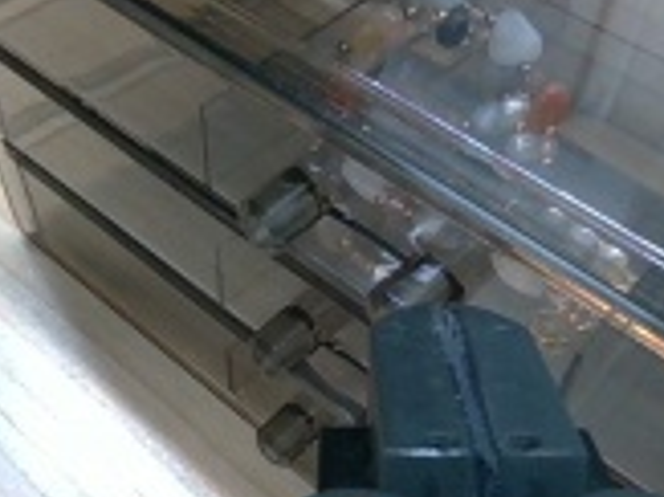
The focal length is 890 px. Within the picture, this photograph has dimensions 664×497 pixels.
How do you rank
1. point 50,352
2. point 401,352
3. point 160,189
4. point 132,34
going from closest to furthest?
point 401,352 < point 132,34 < point 160,189 < point 50,352

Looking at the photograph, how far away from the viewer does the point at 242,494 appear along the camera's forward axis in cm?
19.6

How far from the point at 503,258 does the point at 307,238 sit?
0.039 meters

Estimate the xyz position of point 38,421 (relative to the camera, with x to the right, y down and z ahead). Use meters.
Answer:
(-0.069, 0.041, 0.209)

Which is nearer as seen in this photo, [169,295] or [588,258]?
[588,258]

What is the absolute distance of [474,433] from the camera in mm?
79

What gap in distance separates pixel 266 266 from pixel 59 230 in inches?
3.41

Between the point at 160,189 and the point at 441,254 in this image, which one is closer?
the point at 441,254

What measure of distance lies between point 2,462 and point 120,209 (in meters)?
0.066

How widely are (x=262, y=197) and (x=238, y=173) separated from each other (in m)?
0.017

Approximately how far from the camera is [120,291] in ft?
0.719

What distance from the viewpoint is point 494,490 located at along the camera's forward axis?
0.246ft

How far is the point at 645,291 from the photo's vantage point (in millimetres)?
102

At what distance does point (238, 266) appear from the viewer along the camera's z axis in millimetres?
167

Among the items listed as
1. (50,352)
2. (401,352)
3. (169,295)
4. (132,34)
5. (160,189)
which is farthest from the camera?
(50,352)

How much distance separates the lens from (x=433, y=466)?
0.076 metres

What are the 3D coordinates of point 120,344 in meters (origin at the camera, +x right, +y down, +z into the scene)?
(-0.053, 0.024, 0.223)

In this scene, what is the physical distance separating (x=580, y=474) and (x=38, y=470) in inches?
6.16

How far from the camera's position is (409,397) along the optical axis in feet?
0.276

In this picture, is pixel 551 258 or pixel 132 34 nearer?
pixel 551 258

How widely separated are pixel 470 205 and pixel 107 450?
126 millimetres

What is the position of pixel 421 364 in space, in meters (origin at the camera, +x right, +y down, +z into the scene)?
(0.009, 0.012, 0.089)

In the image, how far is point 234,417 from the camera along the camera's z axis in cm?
21.0
